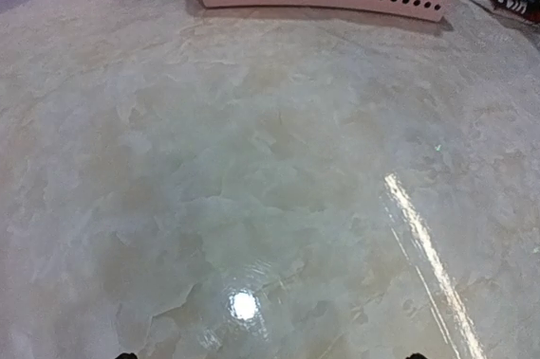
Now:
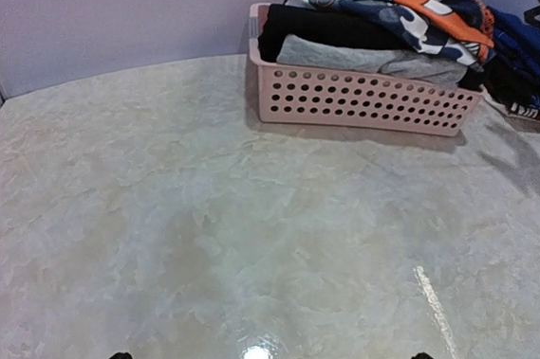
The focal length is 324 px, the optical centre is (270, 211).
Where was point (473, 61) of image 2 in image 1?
out of view
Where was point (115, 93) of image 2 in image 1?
[40, 13]
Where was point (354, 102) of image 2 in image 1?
out of view
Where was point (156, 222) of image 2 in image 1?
[72, 126]
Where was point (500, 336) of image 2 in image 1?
[534, 240]
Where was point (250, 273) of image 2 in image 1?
[191, 169]
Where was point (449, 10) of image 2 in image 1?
out of view
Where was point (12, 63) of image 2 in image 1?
out of view
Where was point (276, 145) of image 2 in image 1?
[224, 27]
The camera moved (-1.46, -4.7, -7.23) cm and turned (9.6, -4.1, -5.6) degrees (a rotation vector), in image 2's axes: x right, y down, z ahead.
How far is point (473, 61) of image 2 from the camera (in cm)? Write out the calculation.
In image 1: out of view, so can't triangulate
Depth: about 27.0 cm
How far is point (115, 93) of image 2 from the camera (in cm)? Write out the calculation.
In image 1: (40, 13)
Lens distortion: too large to triangulate
Depth: about 39.5 cm
